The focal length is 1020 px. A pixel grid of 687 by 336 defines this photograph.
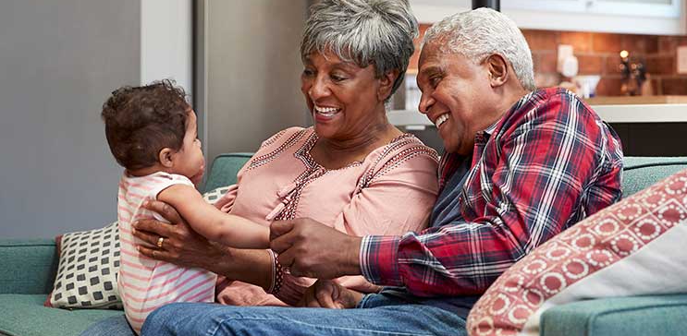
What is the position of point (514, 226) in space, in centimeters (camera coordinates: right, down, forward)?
(26, 9, 153)

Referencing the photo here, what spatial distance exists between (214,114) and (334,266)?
10.4 feet

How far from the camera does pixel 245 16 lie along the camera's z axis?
4770 mm

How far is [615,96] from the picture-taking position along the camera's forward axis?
6.76 metres

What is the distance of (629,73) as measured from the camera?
6834 mm

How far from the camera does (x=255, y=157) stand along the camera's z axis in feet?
7.42

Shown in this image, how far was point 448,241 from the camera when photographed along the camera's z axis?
1.57 metres

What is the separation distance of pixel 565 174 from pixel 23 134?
11.3ft

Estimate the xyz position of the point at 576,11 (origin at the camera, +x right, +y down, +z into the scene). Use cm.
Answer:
(145, -97, 635)

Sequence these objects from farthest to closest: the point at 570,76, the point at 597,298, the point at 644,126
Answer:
the point at 570,76 > the point at 644,126 > the point at 597,298

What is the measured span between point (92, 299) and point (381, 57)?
107 cm

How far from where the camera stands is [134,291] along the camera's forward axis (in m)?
1.88

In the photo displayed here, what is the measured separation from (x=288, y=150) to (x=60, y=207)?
8.70 ft

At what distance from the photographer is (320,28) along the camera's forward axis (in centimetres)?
202

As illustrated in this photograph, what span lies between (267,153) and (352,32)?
377mm

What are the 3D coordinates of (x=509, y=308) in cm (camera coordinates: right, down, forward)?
(21, 18, 129)

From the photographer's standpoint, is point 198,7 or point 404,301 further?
point 198,7

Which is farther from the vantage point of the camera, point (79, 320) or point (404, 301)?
point (79, 320)

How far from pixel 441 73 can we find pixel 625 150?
178 centimetres

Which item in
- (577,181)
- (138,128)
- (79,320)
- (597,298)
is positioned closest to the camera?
(597,298)

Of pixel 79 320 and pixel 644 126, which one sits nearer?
pixel 79 320

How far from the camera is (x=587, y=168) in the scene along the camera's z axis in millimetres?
1559

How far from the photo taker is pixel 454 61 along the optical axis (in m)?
1.82
